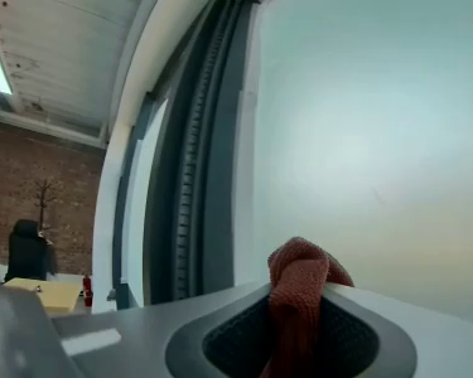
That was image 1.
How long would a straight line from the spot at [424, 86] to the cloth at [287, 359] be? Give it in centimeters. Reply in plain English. I'd say 23.5 centimetres.
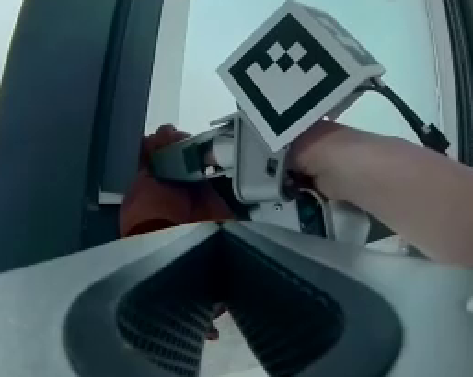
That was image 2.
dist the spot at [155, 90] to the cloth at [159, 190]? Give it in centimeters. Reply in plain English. That's roughly 15.0 centimetres.
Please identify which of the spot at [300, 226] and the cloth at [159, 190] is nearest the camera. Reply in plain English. The closer one is the spot at [300, 226].
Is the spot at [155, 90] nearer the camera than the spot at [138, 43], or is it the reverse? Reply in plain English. Looks like the spot at [138, 43].
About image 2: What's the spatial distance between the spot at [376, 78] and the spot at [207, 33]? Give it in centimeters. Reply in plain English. They're about 26.7 centimetres apart.
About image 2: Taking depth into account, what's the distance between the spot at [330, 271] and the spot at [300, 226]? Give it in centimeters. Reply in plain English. I get 10.9 centimetres.
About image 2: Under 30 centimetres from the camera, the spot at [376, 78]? Yes.
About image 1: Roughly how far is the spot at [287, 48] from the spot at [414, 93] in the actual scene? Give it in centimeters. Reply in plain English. About 24.4 centimetres.
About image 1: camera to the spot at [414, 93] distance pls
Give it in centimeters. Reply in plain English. The camera is 11.2 centimetres from the spot at [414, 93].
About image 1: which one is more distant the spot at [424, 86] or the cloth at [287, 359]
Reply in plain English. The spot at [424, 86] is further.
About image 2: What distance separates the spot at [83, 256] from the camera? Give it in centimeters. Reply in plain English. I'd estimate 8.8 centimetres.
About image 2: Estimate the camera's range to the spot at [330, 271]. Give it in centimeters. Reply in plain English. Looks like 8.5 centimetres.
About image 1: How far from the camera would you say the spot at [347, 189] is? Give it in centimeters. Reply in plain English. Estimated at 16.0 centimetres.
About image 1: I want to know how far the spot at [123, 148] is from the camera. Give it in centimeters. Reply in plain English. Roughly 280.8 centimetres.
